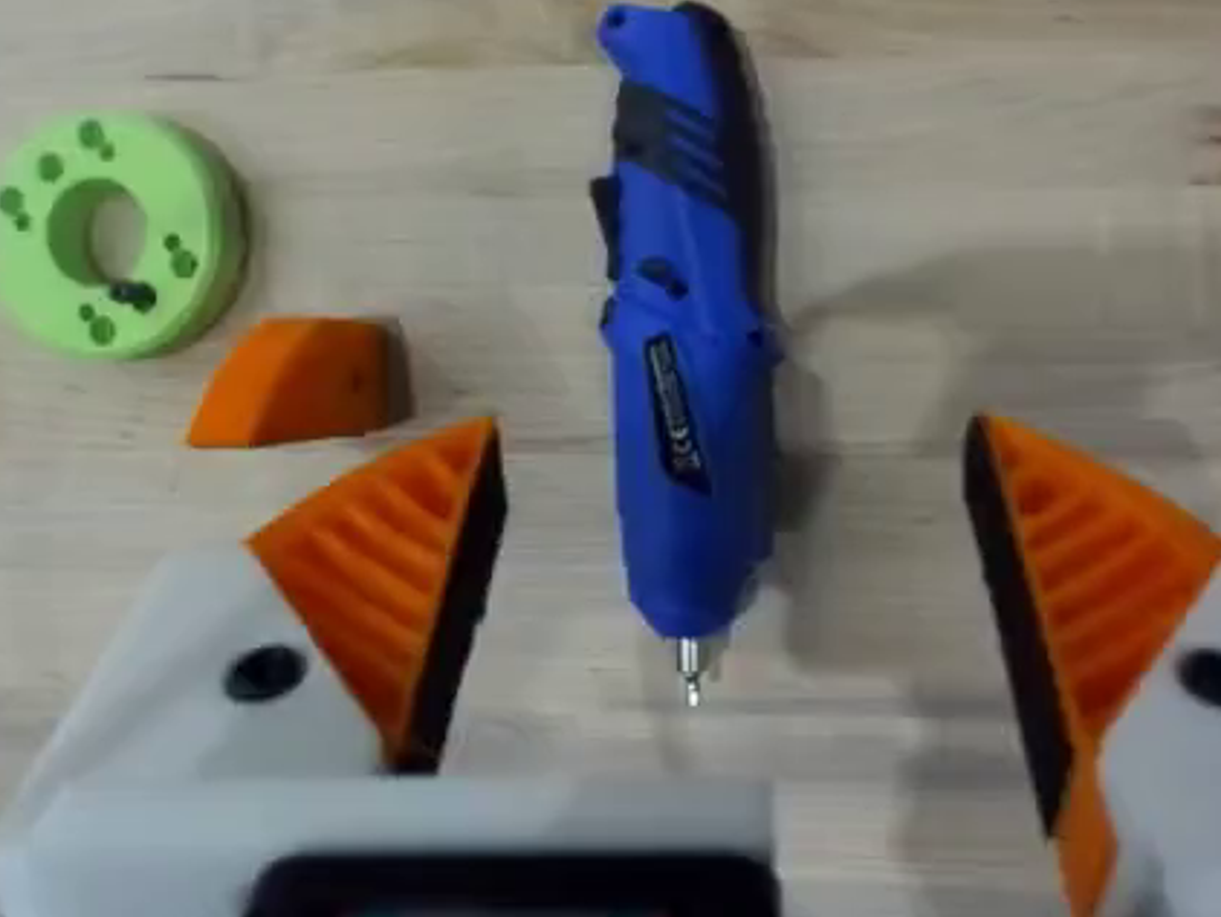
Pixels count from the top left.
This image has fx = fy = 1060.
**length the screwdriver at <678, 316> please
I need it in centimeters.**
21.4

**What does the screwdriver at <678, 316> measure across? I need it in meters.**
0.054

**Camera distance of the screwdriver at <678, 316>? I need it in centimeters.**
32.7

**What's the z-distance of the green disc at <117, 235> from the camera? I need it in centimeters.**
39.0

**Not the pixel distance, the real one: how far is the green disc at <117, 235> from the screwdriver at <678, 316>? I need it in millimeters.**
221

